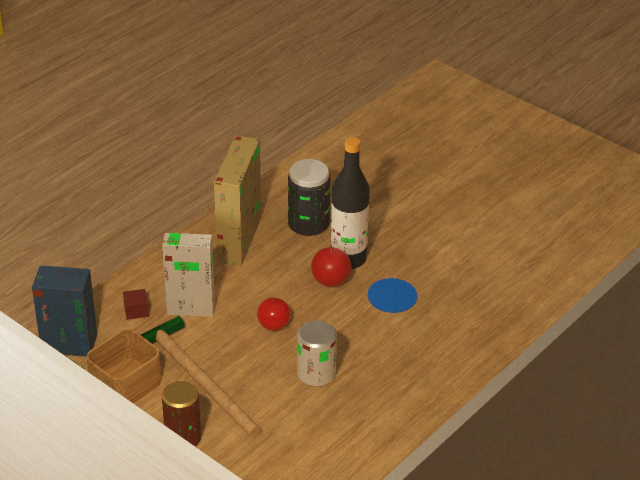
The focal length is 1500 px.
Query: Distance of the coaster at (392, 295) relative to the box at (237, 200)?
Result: 0.37 meters
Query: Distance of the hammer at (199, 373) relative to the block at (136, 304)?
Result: 0.22 meters
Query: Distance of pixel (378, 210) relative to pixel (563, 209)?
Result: 0.41 meters
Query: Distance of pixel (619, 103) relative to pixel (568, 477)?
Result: 2.43 meters
